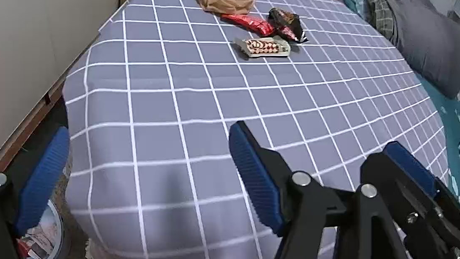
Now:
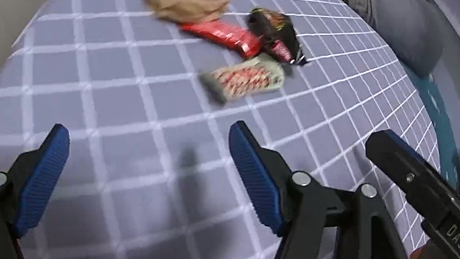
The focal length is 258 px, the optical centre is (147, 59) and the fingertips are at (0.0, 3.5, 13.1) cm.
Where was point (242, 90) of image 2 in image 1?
[260, 52]
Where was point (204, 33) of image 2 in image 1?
[236, 19]
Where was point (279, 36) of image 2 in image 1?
[289, 27]
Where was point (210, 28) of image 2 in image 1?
[240, 17]
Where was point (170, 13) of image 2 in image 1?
[214, 7]
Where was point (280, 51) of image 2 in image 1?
[287, 32]
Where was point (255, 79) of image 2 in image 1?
[269, 46]
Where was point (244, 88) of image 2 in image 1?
[261, 51]
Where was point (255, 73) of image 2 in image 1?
[269, 43]
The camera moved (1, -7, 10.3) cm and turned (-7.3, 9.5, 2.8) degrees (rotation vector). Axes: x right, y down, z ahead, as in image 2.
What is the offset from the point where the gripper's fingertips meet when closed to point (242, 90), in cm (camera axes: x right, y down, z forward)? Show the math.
Same point in image 1: (260, 52)
Lens distortion: small
Without the rotation = (260, 52) rotated by (7.3, -9.5, -2.8) degrees = (212, 16)
Shift in y = 16 - 90 = -74 px
Pixels from centre = 16 - 59 = -43 px
Depth = (focal length * move down - pixels from centre * move ahead) / shift = (258 * (-7) - (-43) * 10.3) / (-74) = (-1806 - (-442.9)) / (-74) = -1363.1 / (-74) = 18.4 cm
Right of the camera ≈ 7.1 cm
Down from the camera ≈ 2.4 cm
From the fingertips = (right, down, depth) - fingertips = (7.1, 2.4, 18.4) - (0.0, 3.5, 13.1) = (7.1, -1.1, 5.3) cm
Between the fingers? no
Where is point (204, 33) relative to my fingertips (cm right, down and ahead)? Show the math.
Same point in image 1: (236, 19)
Lens distortion: small
Without the rotation = (236, 19) rotated by (7.3, -9.5, -2.8) degrees = (189, -16)
Shift in y = -16 - 33 = -49 px
Pixels from centre = -16 - 59 = -75 px
Depth = (focal length * move down - pixels from centre * move ahead) / shift = (258 * (-7) - (-75) * 10.3) / (-49) = (-1806 - (-772.5)) / (-49) = -1033.5 / (-49) = 21.1 cm
Right of the camera = (x - centre x) * depth / focal length = (204 - 147) * 21.1 / 258 = 4.7 cm
Down from the camera = (y - centre y) * depth / focal length = (33 - 59) * 21.1 / 258 = -2.1 cm
From the fingertips = (right, down, depth) - fingertips = (4.7, -2.1, 21.1) - (0.0, 3.5, 13.1) = (4.7, -5.6, 8.0) cm
Between the fingers? no
